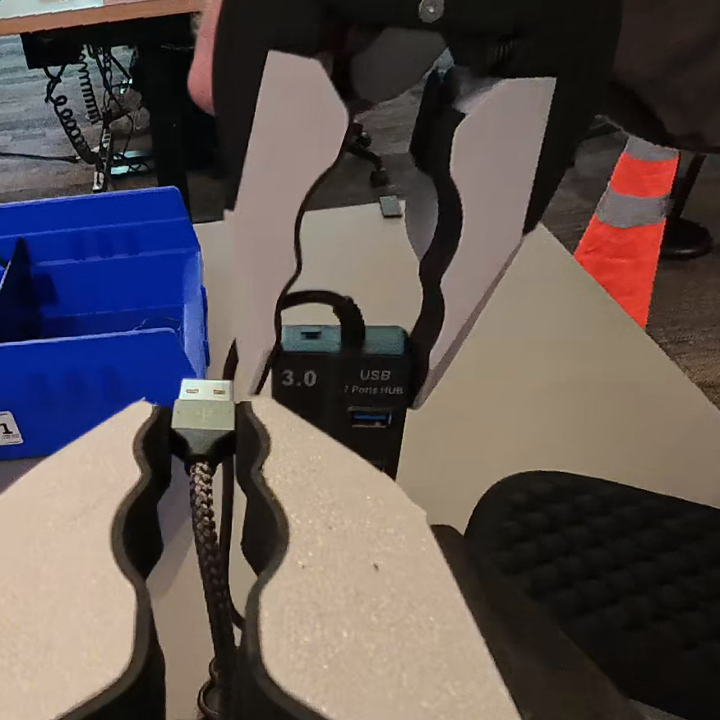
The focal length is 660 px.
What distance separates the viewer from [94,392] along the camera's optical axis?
392mm

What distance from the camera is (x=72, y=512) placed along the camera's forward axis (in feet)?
0.280

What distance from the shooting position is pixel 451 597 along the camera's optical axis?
0.083m

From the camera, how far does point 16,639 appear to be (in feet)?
0.210

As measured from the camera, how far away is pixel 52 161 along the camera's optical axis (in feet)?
9.673

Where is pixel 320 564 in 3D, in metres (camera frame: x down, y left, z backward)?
(0.028, 0.006, -0.085)

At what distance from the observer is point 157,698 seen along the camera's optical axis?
69 millimetres

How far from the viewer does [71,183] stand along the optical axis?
2.732 meters

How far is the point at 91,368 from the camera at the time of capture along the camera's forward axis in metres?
0.380

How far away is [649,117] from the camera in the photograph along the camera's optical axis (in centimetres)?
33.1
